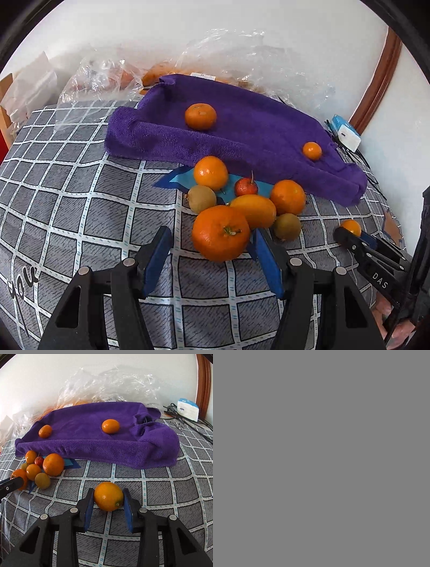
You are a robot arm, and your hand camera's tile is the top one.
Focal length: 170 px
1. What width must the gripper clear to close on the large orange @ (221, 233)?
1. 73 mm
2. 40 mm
2.
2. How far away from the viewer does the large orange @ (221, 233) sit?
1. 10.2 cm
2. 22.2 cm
1.
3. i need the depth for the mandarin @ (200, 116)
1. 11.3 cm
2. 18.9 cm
2.
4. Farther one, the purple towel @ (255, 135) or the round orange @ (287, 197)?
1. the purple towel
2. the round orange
1.
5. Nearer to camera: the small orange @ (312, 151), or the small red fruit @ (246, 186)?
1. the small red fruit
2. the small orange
1.
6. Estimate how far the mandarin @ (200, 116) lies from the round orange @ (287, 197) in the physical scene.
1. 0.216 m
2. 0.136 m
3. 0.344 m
2.
